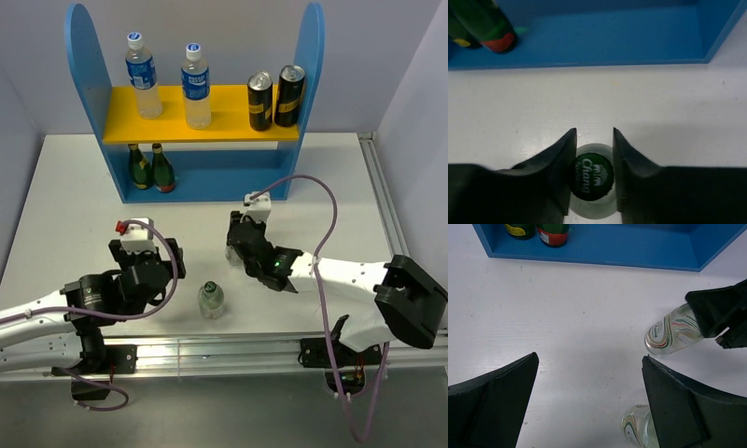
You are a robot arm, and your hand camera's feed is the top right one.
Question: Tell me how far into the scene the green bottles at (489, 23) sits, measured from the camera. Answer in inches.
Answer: 11.3in

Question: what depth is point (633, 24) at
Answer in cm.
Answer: 32.1cm

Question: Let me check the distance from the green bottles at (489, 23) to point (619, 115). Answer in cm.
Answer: 25.0cm

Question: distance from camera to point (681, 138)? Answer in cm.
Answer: 25.9cm

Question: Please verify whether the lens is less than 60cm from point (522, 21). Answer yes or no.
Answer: yes

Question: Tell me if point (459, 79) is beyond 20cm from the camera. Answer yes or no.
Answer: yes

